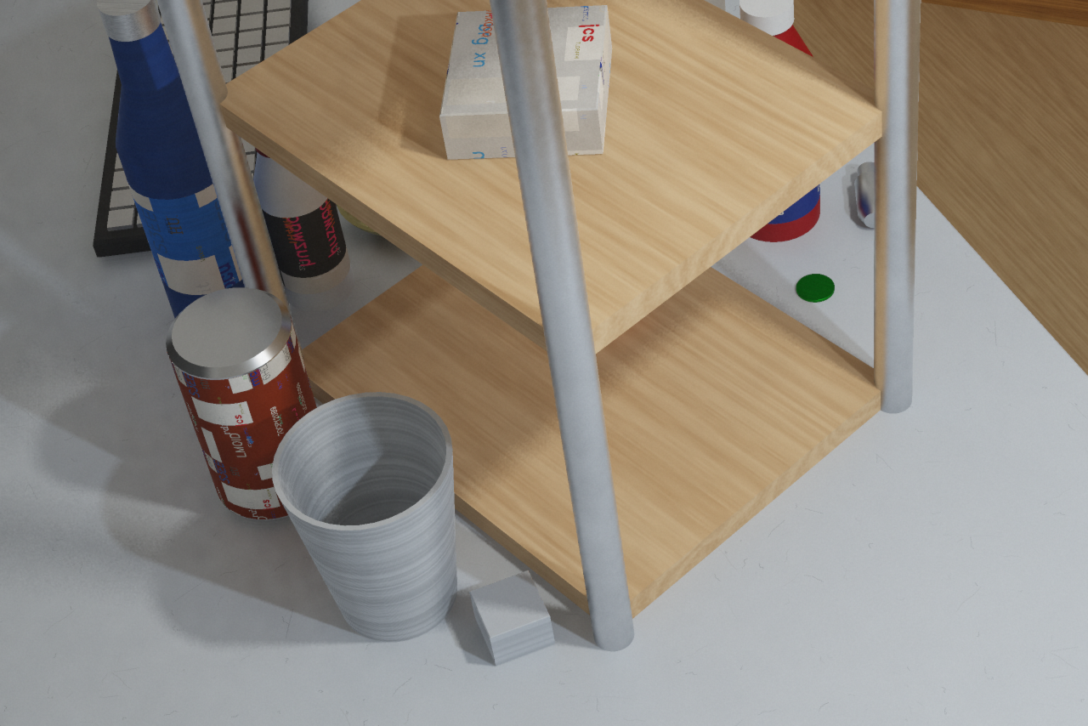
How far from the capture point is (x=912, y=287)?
1.067 m

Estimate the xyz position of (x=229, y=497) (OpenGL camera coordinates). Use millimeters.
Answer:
(-172, -74, -1120)

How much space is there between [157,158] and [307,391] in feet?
0.522

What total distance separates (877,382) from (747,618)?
16.1 centimetres

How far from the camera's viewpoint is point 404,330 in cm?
119.8

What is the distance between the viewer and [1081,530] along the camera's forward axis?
1061mm

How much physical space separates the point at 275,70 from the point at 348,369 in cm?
19.9

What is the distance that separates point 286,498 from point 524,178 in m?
0.262

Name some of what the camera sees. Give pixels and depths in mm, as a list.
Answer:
- coin (815, 287): 1202 mm
- bottle (303, 238): 1197 mm

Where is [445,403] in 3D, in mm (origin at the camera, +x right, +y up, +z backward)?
(-55, -23, -1153)

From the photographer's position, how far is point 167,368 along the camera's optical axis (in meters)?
1.221

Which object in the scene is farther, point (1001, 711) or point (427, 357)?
point (427, 357)

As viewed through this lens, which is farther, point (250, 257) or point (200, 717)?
point (250, 257)

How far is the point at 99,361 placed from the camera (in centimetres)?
123.1

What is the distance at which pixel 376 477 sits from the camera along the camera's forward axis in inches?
42.06

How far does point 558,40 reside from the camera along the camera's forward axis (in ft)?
3.286

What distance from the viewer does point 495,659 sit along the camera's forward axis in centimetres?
104.0
